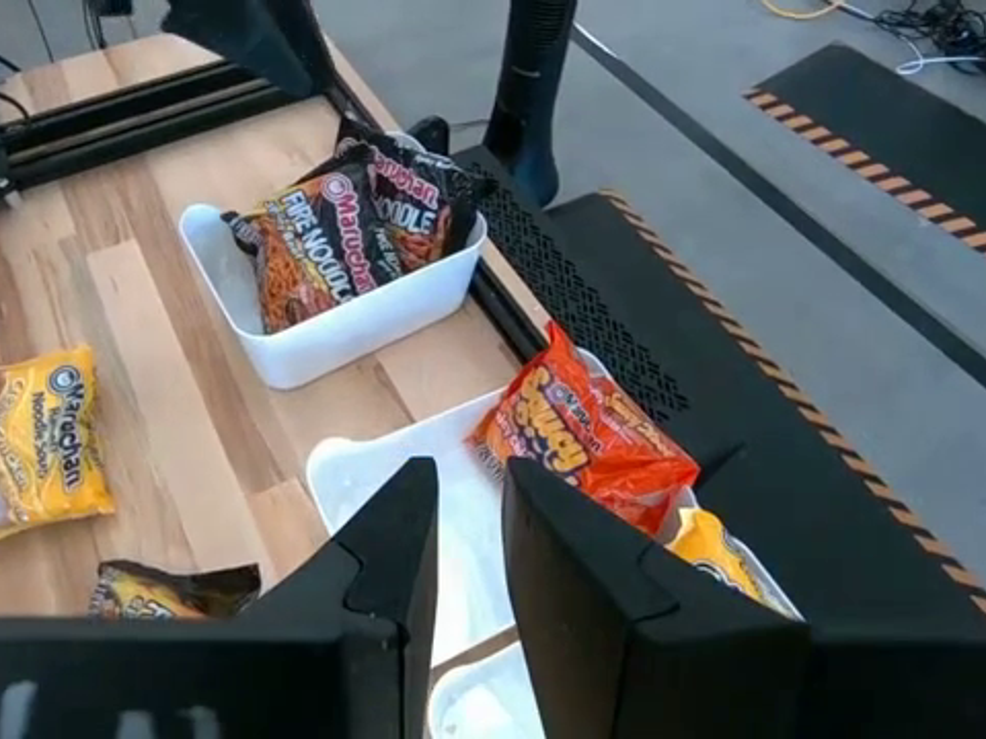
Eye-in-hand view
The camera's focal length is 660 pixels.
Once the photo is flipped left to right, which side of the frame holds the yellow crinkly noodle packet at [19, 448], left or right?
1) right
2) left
1

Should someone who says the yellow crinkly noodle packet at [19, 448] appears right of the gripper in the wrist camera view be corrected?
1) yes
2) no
1

